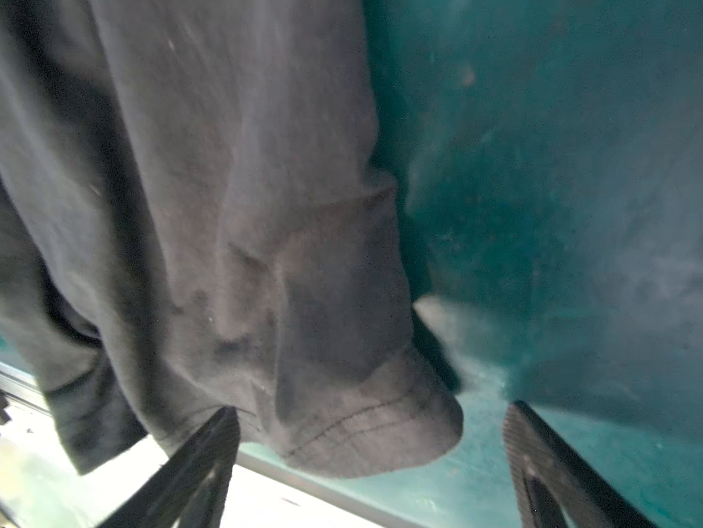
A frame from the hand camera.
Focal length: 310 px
The scene depth at pixel (x=60, y=509) is 39.9 cm.
Going straight from pixel (x=485, y=260) to pixel (x=519, y=147) covers 2.8 cm.
From where the picture was taken, pixel (x=364, y=116) is about 6.6 cm away.
The depth of pixel (x=519, y=147) is 6.9 cm.
Pixel (x=485, y=260) lies at roughly 8.4 cm from the camera.
The camera's distance to pixel (x=322, y=354) comes out to 8.4 cm.
Going straight from pixel (x=60, y=509) to pixel (x=466, y=190) covers 58.6 cm.
